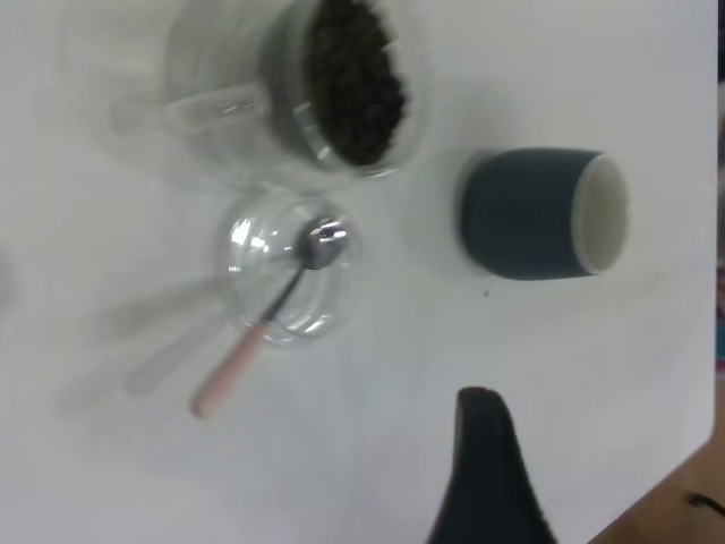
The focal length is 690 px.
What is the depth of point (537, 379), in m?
0.584
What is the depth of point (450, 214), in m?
0.485
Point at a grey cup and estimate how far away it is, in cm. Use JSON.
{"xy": [538, 212], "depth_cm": 43.7}
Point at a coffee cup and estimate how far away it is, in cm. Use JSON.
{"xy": [305, 91], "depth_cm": 29.0}
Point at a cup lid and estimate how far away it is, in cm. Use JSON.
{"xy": [283, 266], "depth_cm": 38.5}
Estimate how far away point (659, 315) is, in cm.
76.0
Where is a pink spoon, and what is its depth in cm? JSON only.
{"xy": [267, 324], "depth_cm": 38.1}
